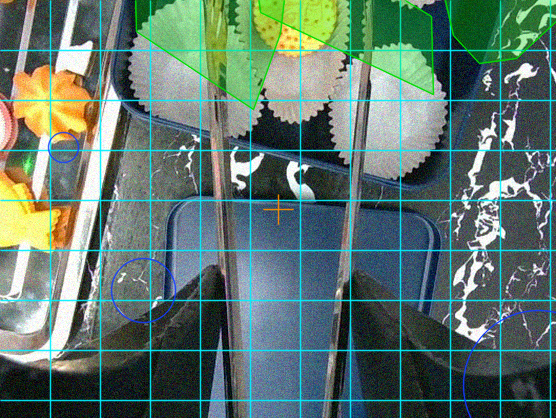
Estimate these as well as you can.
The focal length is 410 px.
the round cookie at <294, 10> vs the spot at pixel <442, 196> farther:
the spot at pixel <442, 196>
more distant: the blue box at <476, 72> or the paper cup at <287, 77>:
the paper cup
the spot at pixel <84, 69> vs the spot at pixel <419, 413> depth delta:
0.190 m
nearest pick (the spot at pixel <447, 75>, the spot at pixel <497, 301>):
the spot at pixel <447, 75>
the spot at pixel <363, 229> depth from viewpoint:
0.283 m
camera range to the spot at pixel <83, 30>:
0.253 m
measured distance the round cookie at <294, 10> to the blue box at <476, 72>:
0.104 m
